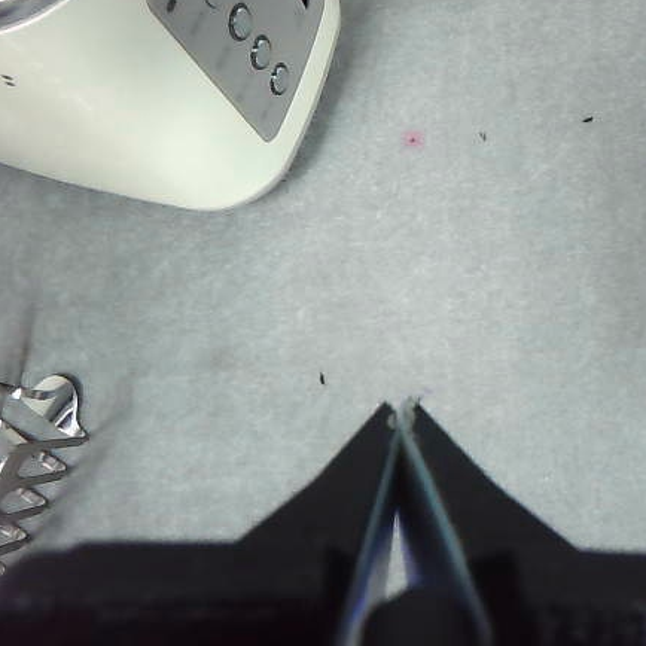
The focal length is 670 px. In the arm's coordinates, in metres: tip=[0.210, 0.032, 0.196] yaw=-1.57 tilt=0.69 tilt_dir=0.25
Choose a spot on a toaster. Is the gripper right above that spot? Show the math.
Toaster: at (119, 96)
Spot straight below the gripper: (488, 460)
Offset right in the image ≈ -0.112 m
Offset up in the image ≈ 0.116 m
Image right, in the arm's axes = (cos(yaw), sin(yaw)) = (cos(-1.57), sin(-1.57)) = (0.001, -1.000)
Image up, in the arm's axes = (-sin(yaw), cos(yaw)) = (1.000, 0.001)
Move = offset right × image right + offset up × image up = -0.112 × (0.001, -1.000) + 0.116 × (1.000, 0.001) = (0.116, 0.112) m
New position = tip + move = (0.210, 0.032) + (0.116, 0.112) = (0.326, 0.144) m
Distance to move = √(0.116² + 0.112²) = 0.161 m
Lined up (within 0.02 m)? 0.161 ≥ 0.02, so no
